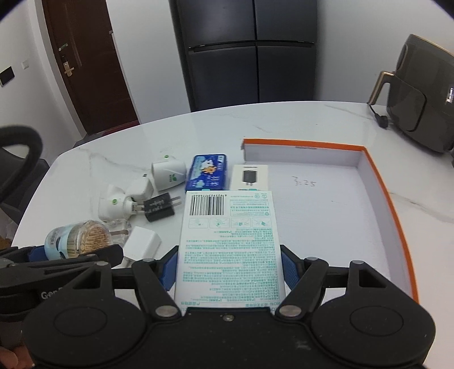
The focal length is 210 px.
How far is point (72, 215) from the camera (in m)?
0.35
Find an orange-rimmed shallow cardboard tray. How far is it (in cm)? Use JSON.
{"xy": [336, 214], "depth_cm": 29.6}
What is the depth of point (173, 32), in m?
0.87
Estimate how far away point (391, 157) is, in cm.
37.4
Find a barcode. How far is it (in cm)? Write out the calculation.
Pixel: (202, 204)
Opposite edges: (190, 205), (224, 205)
Span in the image = 224 - 190 = 34 px
Real span: about 2.3 cm
Distance from the camera = focal length * real span / span in the image = 210 * 2.3 / 34 = 14.2 cm
